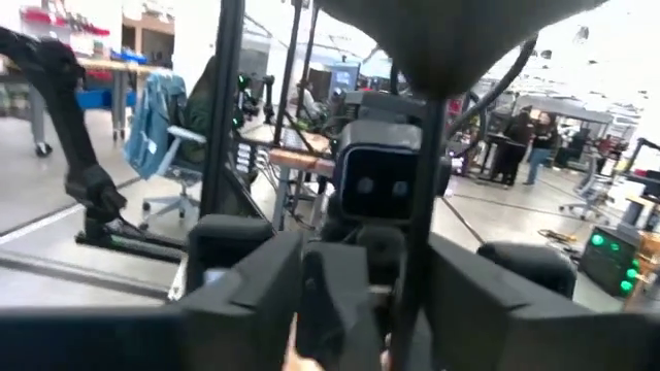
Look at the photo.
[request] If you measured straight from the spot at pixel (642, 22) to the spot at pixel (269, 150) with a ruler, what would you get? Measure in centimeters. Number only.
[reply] 484
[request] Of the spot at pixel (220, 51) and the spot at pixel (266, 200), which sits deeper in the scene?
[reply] spot at pixel (266, 200)
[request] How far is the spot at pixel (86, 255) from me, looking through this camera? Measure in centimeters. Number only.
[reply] 203
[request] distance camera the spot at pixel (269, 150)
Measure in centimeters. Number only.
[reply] 201
